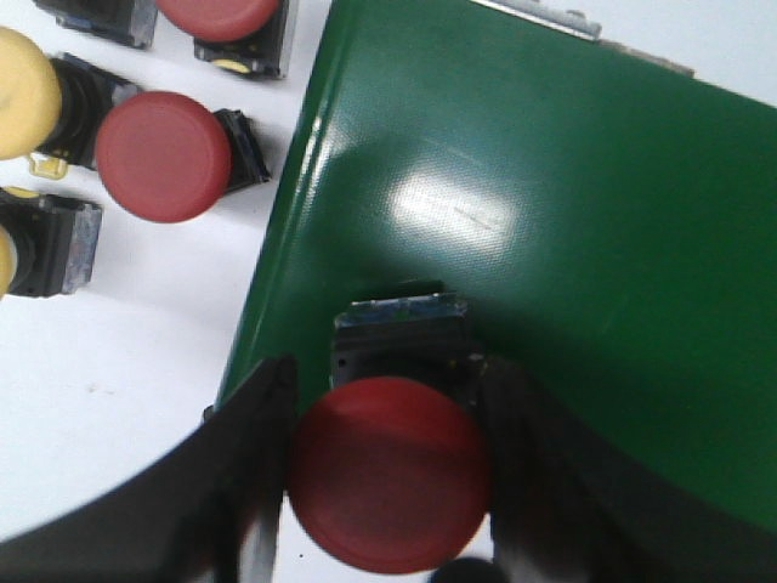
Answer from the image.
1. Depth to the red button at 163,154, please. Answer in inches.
6.8 inches
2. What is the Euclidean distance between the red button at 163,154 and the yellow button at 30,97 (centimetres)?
4.0 centimetres
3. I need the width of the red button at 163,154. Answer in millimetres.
37 millimetres
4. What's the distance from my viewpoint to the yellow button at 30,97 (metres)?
0.169 metres
